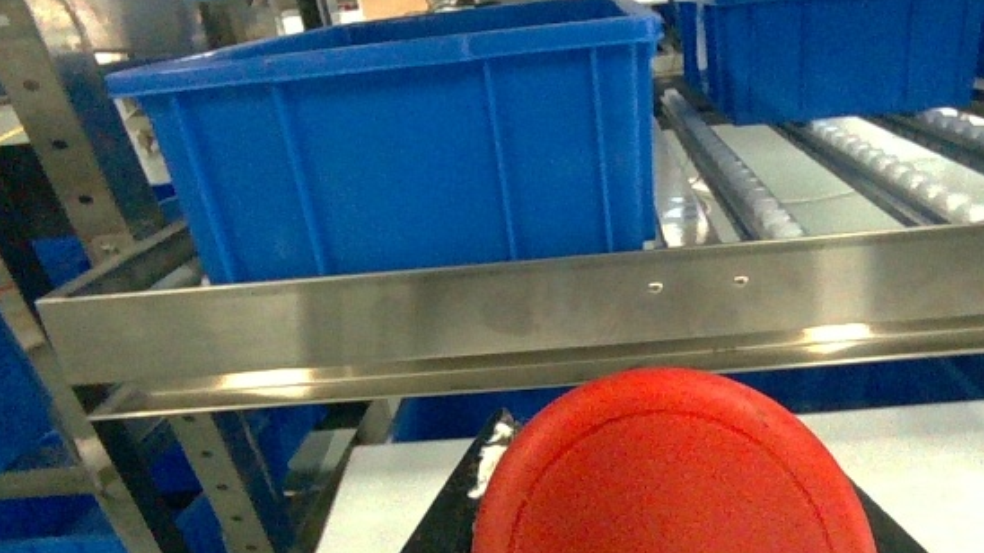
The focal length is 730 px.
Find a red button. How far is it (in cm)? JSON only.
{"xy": [677, 532], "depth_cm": 6.9}
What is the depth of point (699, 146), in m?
0.893
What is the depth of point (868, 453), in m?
0.558
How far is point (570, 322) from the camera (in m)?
0.504
